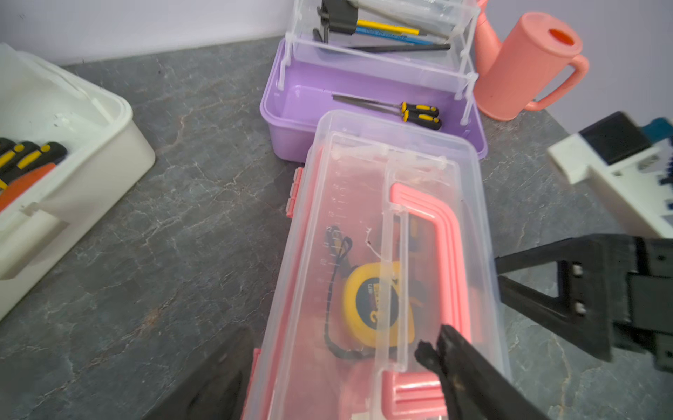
Question: Depth reading at pixel (x=432, y=97)? (in mm) Roughly is fine.
Answer: roughly 373mm

Question: Tell me how far it is between pixel (x=551, y=251) and pixel (x=432, y=97). (in mm) Roughly is fine.
Answer: roughly 297mm

Question: depth of pixel (x=216, y=182)
(in mm) Roughly is fine.
Answer: roughly 289mm

Question: What depth does the camera see pixel (x=182, y=200) at? (in mm) Roughly is fine.
Answer: roughly 274mm

Question: Could you estimate how far pixel (x=551, y=251) is from the camera? (in mm) Roughly is fine.
Answer: roughly 143mm

Question: what is distance of pixel (x=233, y=39) to the camera
(in mm) Roughly is fine.
Answer: roughly 406mm

Question: In this image, is pixel (x=291, y=62) over 600mm away from the camera? (Y/N)
Answer: N

Question: Pixel (x=590, y=229) is how far from the camera? (in mm) Roughly is fine.
Answer: roughly 351mm

